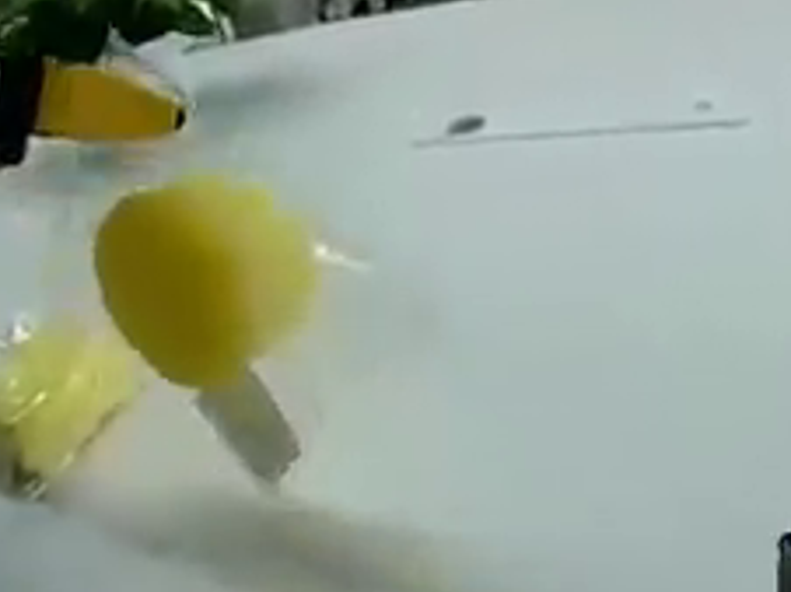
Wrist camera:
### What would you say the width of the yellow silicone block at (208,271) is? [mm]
76

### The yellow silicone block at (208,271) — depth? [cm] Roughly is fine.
25

